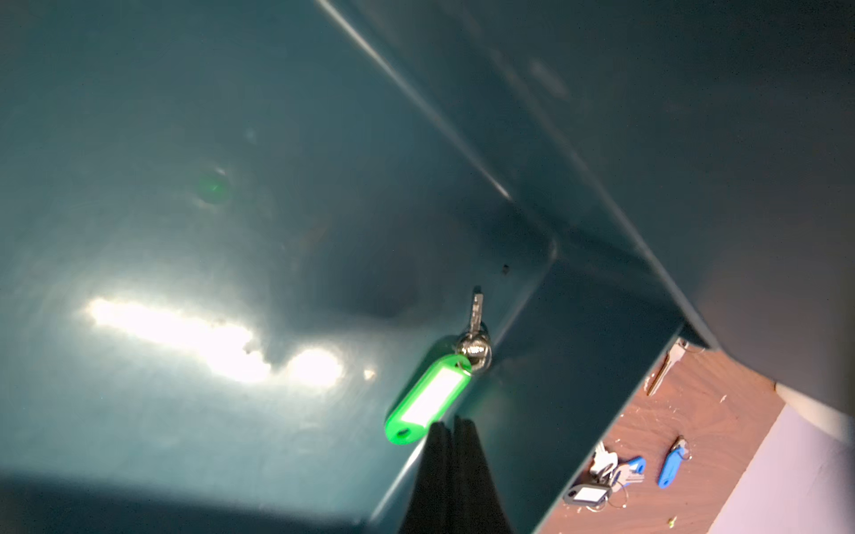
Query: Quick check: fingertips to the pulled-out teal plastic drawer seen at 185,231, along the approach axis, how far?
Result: 2.2 cm.
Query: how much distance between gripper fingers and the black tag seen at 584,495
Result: 23.4 cm.
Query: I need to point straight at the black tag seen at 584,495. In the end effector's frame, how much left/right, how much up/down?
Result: 12.3 cm to the right, 18.1 cm down.
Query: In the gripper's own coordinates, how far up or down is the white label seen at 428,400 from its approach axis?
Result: 3.1 cm down.
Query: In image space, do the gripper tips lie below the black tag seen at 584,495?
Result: No.
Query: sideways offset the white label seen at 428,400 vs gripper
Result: 0.4 cm to the left.
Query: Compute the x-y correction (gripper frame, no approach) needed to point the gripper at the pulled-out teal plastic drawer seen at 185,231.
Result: 7.7 cm to the left, 5.7 cm up.
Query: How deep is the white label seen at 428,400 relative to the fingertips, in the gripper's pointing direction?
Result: 4.1 cm.
